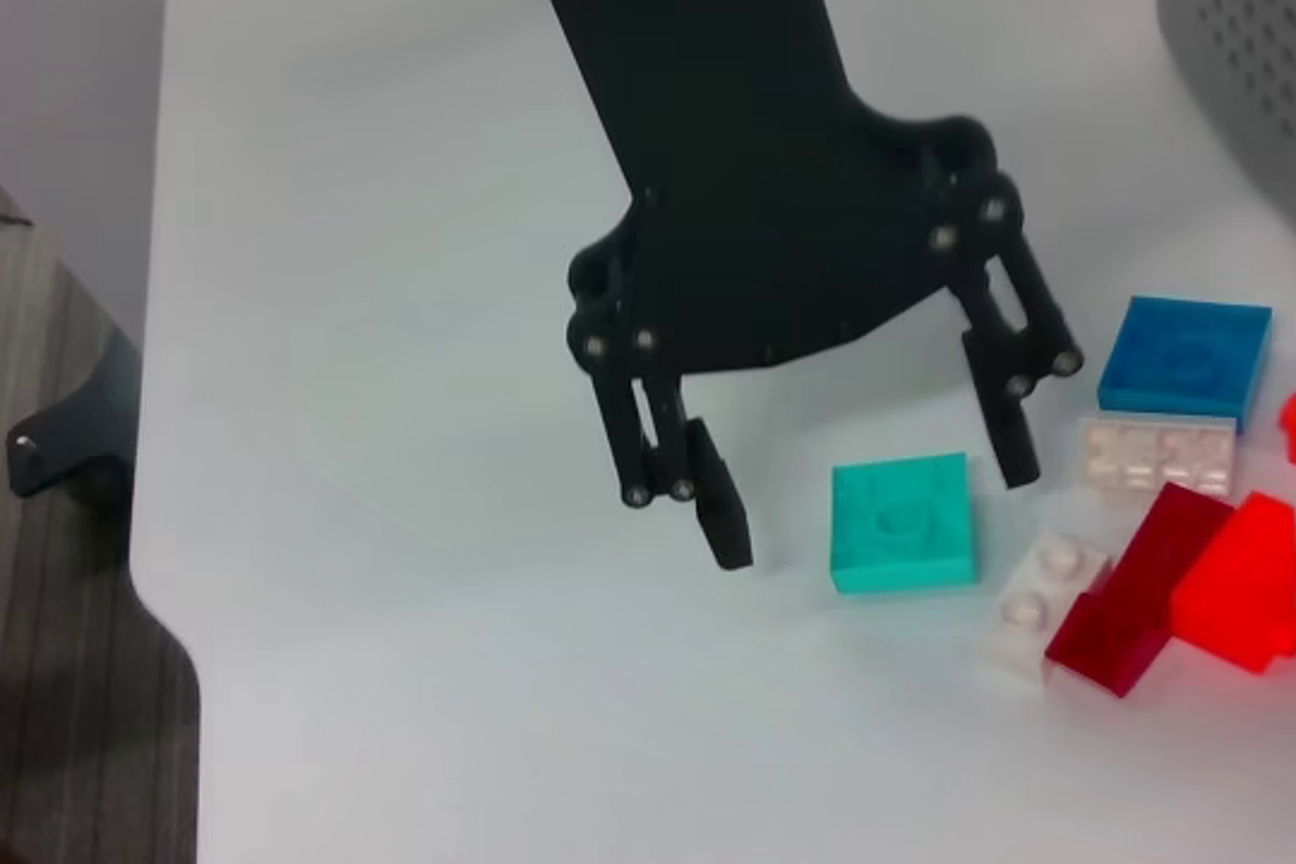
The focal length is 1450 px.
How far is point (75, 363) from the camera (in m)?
1.720
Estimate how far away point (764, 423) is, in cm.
38.0
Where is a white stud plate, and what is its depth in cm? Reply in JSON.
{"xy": [1038, 601], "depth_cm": 31.5}
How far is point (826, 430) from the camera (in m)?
0.372
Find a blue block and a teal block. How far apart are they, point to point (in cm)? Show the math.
Blue block: at (1186, 354), depth ≈ 33.7 cm
Teal block: at (903, 524), depth ≈ 33.6 cm
Offset across the image ≈ 7.6 cm
Depth offset = 33.7 − 33.6 = 0.1 cm
Straight-line distance = √(offset across the image² + depth offset²) = √(7.6² + 0.1²) = 7.6 cm
